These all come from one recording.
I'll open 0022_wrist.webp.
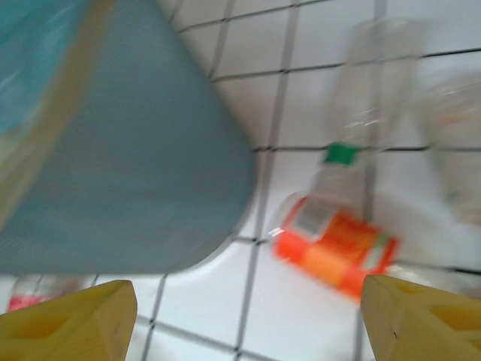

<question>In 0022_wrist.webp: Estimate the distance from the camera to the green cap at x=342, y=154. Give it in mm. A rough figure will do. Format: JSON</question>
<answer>{"result_mm": 244}</answer>
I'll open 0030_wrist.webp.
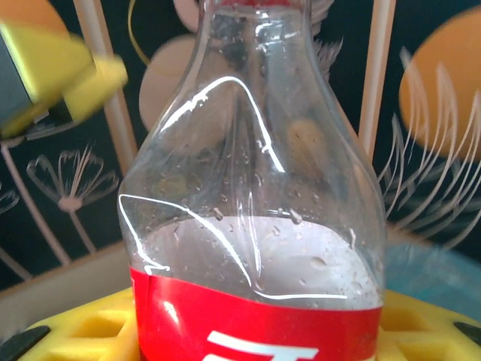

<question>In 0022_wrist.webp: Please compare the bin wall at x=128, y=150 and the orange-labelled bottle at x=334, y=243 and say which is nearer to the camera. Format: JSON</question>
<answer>{"result": "bin wall"}</answer>
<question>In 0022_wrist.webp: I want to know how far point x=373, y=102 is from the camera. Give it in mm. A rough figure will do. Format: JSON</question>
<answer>{"result_mm": 292}</answer>
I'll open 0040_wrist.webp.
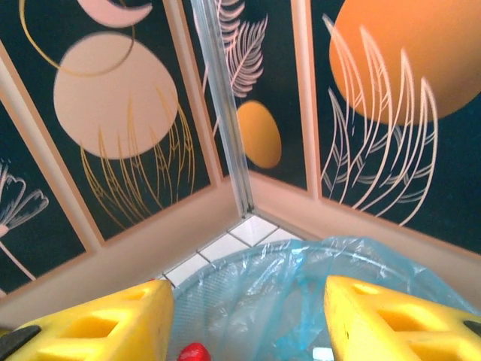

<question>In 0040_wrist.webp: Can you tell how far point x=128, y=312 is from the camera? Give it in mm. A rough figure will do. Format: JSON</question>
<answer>{"result_mm": 69}</answer>
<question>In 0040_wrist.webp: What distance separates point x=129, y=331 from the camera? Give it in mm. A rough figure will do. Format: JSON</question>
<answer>{"result_mm": 62}</answer>
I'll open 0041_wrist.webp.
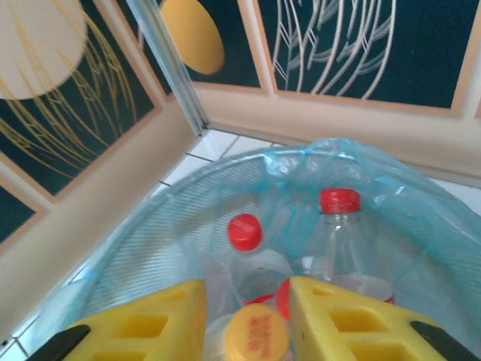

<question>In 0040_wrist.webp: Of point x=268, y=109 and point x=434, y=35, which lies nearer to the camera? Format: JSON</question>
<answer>{"result": "point x=434, y=35"}</answer>
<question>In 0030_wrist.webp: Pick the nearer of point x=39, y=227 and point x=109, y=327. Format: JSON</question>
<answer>{"result": "point x=109, y=327"}</answer>
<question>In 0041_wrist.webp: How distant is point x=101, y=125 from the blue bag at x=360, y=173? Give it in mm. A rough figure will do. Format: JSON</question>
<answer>{"result_mm": 597}</answer>
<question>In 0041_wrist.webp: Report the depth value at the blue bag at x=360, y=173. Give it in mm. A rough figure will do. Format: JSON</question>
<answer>{"result_mm": 205}</answer>
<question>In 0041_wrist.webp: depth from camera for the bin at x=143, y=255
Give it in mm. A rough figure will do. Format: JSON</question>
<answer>{"result_mm": 234}</answer>
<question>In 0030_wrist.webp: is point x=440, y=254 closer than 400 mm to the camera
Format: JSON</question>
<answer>{"result": false}</answer>
